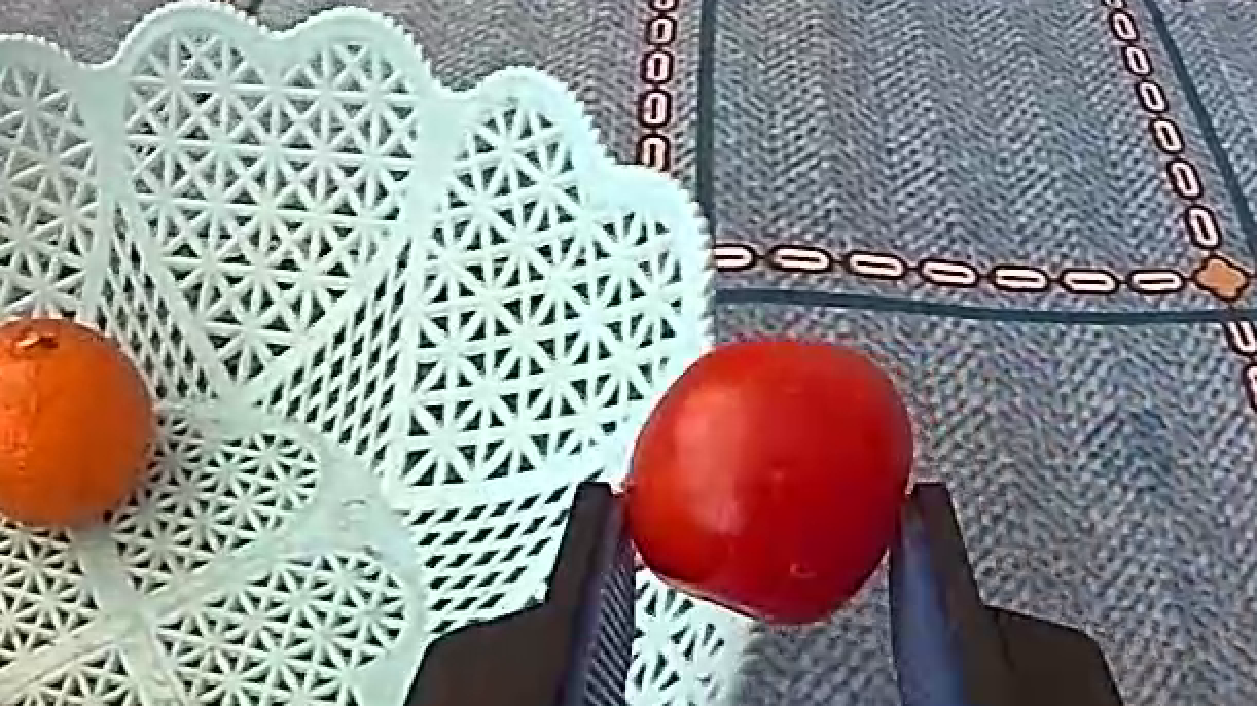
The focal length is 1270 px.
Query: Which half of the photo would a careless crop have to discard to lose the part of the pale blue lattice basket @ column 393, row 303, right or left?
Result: Left.
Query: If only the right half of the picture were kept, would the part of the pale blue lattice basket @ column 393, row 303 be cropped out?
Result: Yes.
